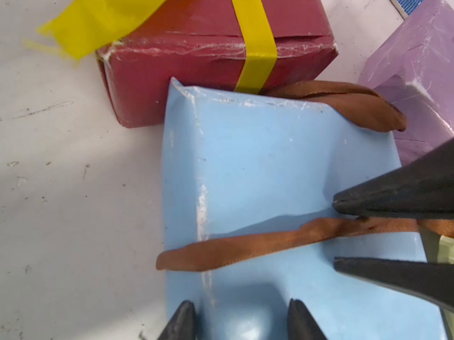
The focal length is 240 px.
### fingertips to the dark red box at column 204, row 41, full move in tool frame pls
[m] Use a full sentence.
In the tool frame, the offset from the fingertips to the dark red box at column 204, row 41 is 0.019 m to the left, 0.091 m up and 0.066 m forward.

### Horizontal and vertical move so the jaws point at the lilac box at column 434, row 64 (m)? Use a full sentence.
Relative to where the gripper currently aims, the lilac box at column 434, row 64 lies 0.146 m to the right and 0.078 m up.

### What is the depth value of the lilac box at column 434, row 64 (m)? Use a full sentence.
The lilac box at column 434, row 64 sits 0.185 m from the camera.

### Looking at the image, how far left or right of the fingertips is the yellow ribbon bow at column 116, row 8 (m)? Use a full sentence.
The left-right offset of the yellow ribbon bow at column 116, row 8 with respect to the end effector is 0.048 m to the left.

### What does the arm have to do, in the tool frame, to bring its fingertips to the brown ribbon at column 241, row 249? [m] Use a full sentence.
Using the gripper's own axes, the move from the fingertips to the brown ribbon at column 241, row 249 is 0.001 m to the left, 0.024 m up and 0.008 m forward.

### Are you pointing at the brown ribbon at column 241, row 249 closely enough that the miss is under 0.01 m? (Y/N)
N.

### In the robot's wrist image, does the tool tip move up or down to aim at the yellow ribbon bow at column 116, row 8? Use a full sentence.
From the wrist cam's viewpoint, getting the tool on the yellow ribbon bow at column 116, row 8 means going up.

